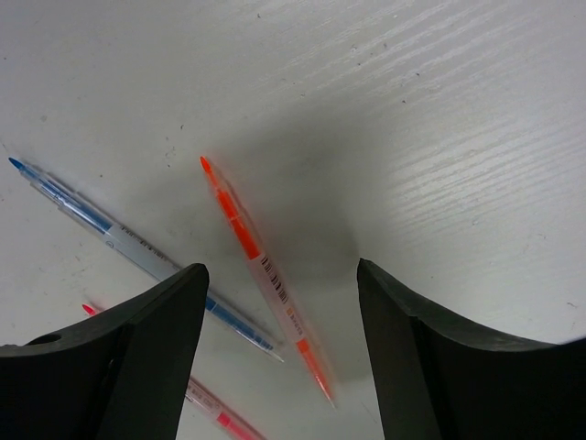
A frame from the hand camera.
**Question:** How far from the camera would you say the spot at (x=121, y=411) is?
**Answer:** around 3.0 in

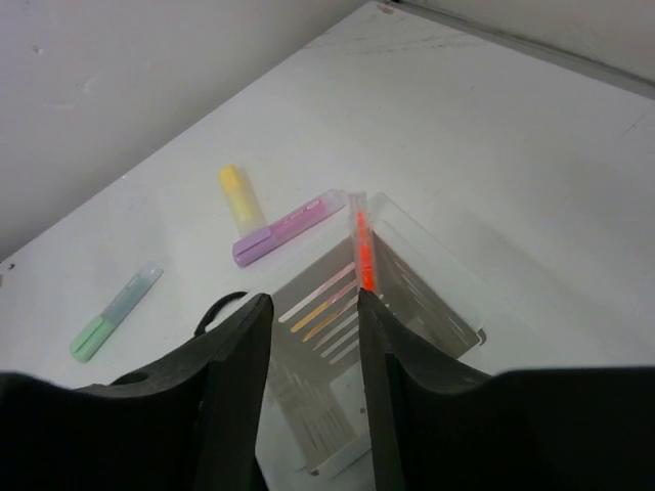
**Question:** How far from the camera would you say the spot at (x=231, y=159) is?
**Answer:** around 19.7 in

